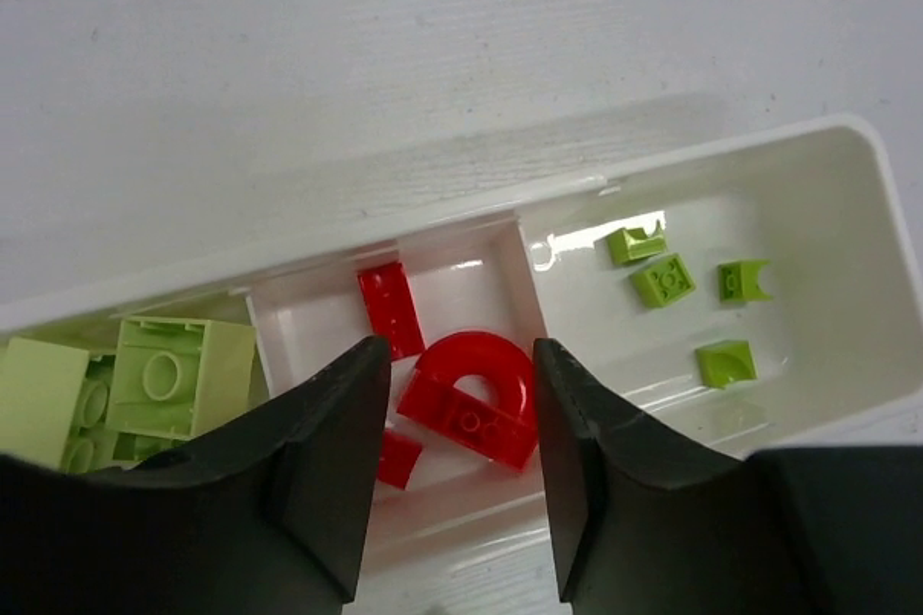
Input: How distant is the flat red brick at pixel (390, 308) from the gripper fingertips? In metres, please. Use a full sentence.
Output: Distance from the claw tips to the flat red brick at pixel (390, 308) is estimated at 0.064m.
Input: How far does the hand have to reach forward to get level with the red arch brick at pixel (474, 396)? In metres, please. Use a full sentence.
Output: Ignoring sideways offset, the red arch brick at pixel (474, 396) is ahead of the fingertips along the gripper's pointing direction by 0.022m.
